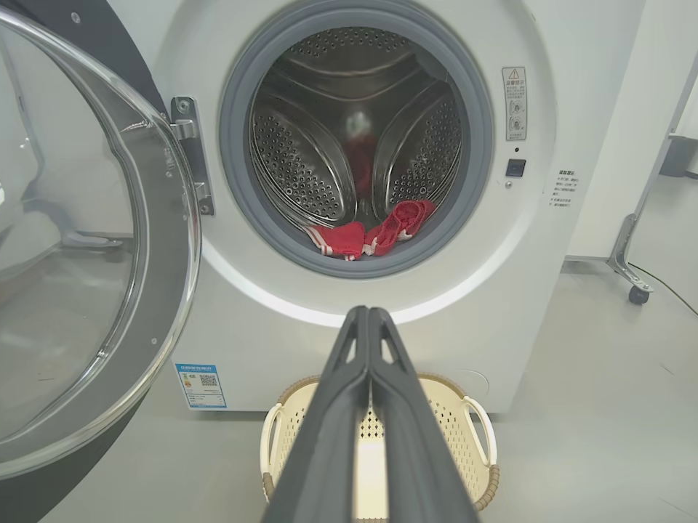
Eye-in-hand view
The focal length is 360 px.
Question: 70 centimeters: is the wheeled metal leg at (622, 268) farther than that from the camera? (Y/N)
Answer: Y

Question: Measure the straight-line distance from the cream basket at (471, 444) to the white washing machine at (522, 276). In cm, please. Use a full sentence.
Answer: Going straight from the cream basket at (471, 444) to the white washing machine at (522, 276) covers 23.2 centimeters.

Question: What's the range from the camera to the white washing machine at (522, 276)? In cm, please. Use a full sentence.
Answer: The white washing machine at (522, 276) lies at roughly 47.6 centimeters from the camera.

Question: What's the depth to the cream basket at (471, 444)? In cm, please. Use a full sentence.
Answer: Along the camera's viewing axis, the cream basket at (471, 444) is 43.9 centimeters out.

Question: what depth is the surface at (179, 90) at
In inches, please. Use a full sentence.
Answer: The surface at (179, 90) appears at a camera distance of 15.5 inches.

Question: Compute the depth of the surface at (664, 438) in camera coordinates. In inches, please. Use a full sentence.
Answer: The depth of the surface at (664, 438) is 22.8 inches.

